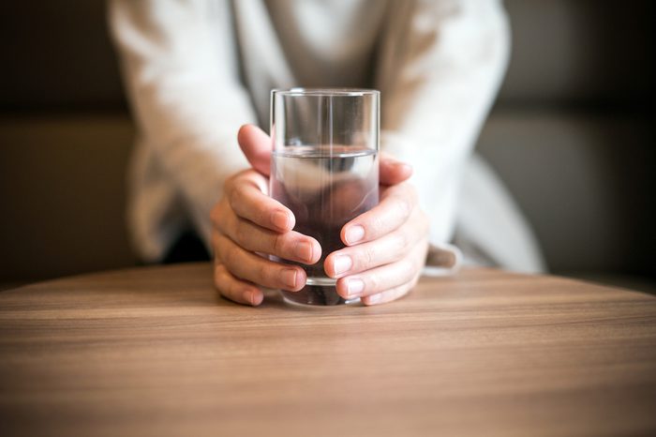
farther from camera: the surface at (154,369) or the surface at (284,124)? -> surface at (284,124)
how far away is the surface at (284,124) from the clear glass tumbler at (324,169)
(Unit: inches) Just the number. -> 1.8
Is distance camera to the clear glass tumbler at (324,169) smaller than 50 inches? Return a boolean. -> True
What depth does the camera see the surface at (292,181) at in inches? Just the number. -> 23.9
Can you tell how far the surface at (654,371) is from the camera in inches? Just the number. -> 20.9
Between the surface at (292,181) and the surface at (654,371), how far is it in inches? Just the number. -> 9.0
